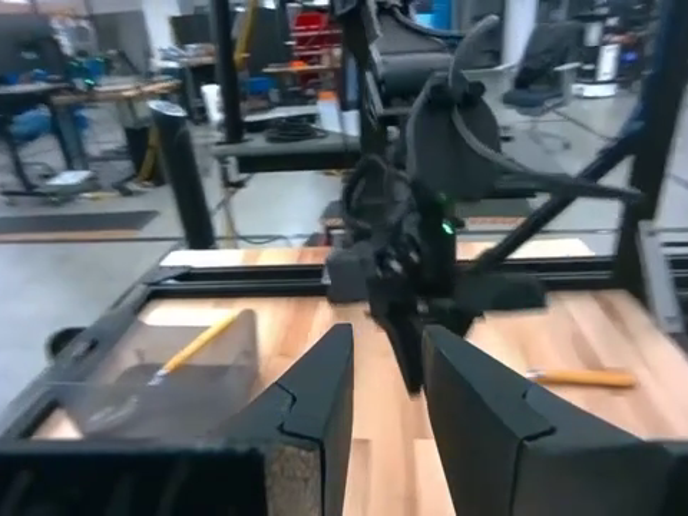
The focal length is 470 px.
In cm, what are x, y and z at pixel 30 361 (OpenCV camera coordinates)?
(-140.6, 46.7, 207.0)

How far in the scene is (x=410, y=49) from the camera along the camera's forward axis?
0.379m

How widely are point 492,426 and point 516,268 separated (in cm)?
69.6

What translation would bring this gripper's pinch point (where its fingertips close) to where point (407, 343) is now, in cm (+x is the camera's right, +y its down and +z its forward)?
(4.1, 4.9, 26.4)

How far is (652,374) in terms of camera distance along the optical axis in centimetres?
50.8

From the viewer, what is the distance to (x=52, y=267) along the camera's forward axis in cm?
293.6

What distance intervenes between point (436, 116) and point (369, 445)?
1.039ft

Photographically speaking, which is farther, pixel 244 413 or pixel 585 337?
pixel 585 337

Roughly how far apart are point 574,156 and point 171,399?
13.753ft

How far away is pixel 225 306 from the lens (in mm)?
703

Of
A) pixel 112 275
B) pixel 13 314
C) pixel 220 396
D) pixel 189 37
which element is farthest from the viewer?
pixel 189 37

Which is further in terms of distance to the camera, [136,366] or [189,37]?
[189,37]

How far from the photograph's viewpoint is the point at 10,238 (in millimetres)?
3427

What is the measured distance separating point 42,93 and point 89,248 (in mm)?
1513

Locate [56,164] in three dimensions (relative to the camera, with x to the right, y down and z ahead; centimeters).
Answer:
(-275.5, -90.1, 444.2)

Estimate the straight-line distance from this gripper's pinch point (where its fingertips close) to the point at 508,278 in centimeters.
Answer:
21.4

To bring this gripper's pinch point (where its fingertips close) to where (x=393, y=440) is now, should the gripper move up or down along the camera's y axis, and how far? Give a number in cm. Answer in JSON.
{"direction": "down", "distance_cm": 15.9}

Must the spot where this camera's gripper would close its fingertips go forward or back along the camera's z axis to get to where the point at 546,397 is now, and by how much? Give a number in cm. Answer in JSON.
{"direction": "back", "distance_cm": 3.9}

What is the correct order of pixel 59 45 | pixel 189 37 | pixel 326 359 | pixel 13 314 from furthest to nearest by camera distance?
pixel 189 37 > pixel 59 45 > pixel 13 314 > pixel 326 359

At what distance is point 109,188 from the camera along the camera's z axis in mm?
4293

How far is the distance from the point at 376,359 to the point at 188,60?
17.944ft

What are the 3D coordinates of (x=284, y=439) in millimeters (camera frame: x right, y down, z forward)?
(-7, 22, 57)

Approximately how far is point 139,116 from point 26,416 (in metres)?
4.638

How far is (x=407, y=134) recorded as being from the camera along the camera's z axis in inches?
11.50

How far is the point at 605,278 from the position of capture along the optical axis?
67.2cm

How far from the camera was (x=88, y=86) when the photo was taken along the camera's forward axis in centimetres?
418.5

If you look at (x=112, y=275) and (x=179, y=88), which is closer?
(x=112, y=275)
